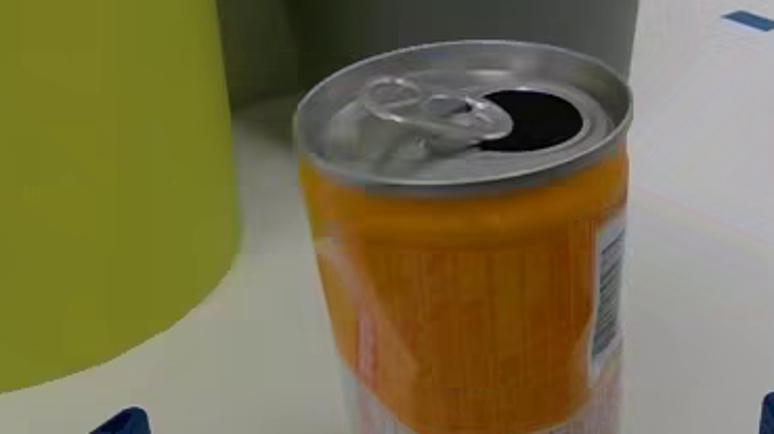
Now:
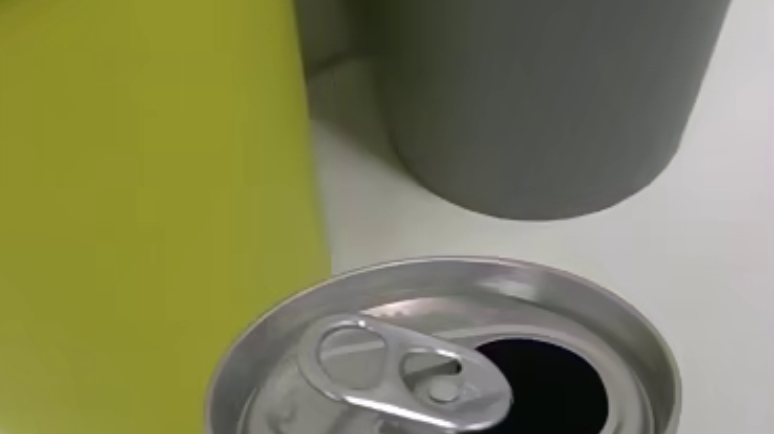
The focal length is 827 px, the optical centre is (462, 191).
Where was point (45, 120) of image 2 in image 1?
out of view
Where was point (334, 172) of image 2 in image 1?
[263, 161]
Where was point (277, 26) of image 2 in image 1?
out of view
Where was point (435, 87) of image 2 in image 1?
[352, 7]
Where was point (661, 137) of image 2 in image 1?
hidden
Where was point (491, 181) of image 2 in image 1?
hidden
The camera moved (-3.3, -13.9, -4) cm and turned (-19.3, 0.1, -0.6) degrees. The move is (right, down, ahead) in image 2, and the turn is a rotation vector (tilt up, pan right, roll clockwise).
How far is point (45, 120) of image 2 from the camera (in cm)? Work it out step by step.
Match in image 1: out of view, so can't triangulate
Depth by eye ≈ 17.1 cm
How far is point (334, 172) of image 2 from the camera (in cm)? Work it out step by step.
Match in image 1: (263, 161)
Lens distortion: small
Without the rotation = (263, 161) rotated by (19.3, -0.1, 0.6) degrees = (249, -135)
Disparity in y = -135 - 172 = -307 px
Pixels from centre = -135 - 191 = -326 px
Depth = (focal length × move down - pixels from centre × move ahead) / disparity = (827 × (-13.9) - (-326) × (-4)) / (-307) = (-11495.3 - 1304) / (-307) = -12799.3 / (-307) = 41.7 cm
